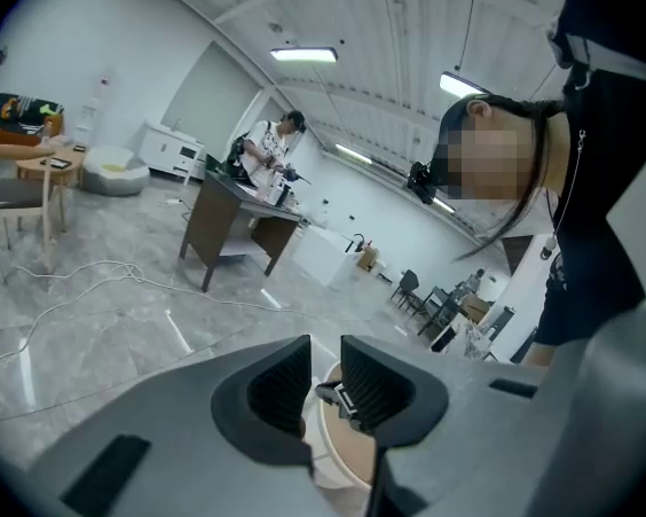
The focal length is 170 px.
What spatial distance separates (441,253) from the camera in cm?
400.4

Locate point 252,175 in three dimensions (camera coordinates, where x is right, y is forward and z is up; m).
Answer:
(-0.621, 1.363, 0.726)

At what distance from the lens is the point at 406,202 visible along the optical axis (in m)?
4.248

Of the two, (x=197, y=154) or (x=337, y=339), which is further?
(x=197, y=154)

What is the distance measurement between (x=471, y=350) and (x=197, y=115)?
5323mm

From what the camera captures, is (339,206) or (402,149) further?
(339,206)

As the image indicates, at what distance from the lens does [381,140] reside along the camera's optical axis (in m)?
3.152

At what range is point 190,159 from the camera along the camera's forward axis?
7.211 feet

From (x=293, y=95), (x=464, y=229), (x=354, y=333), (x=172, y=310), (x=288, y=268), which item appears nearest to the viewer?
(x=172, y=310)

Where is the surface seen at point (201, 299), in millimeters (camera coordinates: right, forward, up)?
(-808, 991, -279)

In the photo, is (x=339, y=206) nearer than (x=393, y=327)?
No

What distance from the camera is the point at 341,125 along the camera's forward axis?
336.4 cm

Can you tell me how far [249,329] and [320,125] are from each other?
15.768 ft

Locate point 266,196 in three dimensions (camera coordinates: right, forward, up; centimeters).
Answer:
(-37.3, 106.2, 40.7)

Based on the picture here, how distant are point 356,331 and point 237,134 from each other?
409.1 cm

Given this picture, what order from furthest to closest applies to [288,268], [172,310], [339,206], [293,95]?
[339,206]
[293,95]
[288,268]
[172,310]

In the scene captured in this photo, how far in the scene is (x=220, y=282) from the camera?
1243 millimetres

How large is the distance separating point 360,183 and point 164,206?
460.6 centimetres

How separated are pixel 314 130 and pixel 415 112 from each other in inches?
119.58

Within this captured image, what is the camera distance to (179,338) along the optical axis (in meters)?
0.696

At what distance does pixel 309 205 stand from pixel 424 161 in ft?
11.389

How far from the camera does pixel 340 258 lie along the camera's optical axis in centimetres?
220.6

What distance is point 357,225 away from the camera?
482.8 cm
